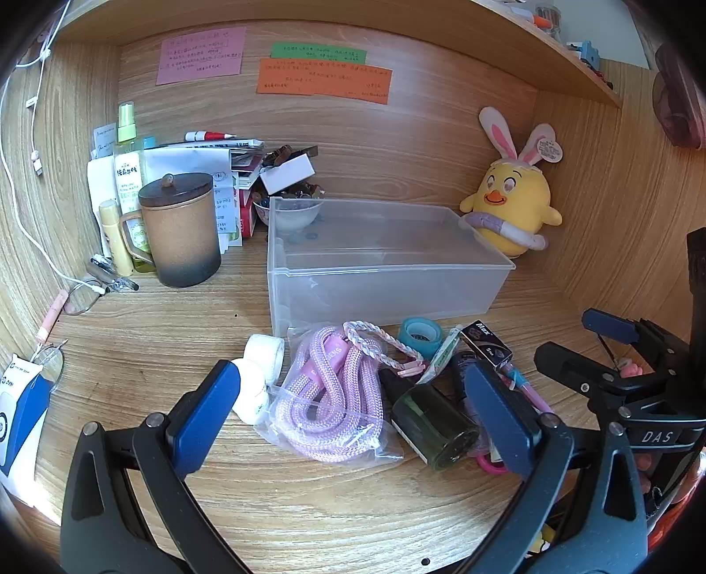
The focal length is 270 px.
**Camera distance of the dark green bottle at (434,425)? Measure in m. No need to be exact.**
0.14 meters.

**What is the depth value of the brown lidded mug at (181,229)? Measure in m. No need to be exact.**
0.23 meters.

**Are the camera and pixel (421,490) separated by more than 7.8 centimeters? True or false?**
True.

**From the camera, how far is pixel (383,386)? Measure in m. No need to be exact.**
0.20 meters.

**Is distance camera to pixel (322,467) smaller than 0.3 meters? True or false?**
True.

